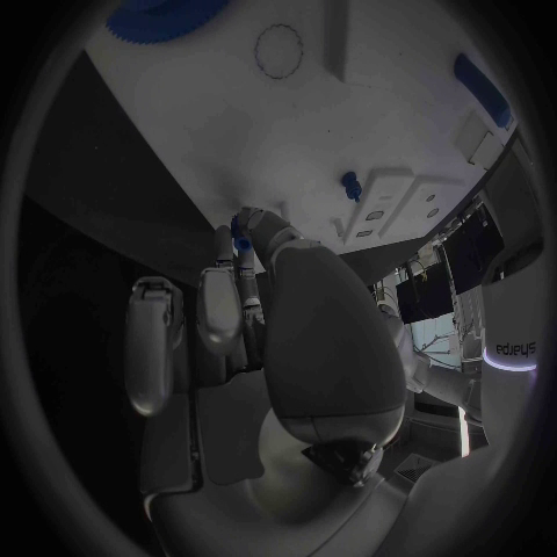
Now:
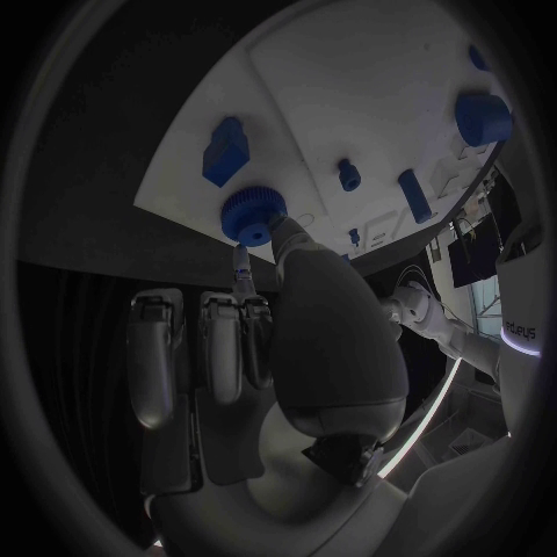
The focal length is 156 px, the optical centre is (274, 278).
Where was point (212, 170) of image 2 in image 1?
moved
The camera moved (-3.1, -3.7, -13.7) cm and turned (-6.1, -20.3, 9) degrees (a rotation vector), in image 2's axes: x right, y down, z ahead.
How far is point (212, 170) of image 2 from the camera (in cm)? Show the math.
Match in image 1: it moved, so can't triangulate
Estimated depth ~ 6.3 cm
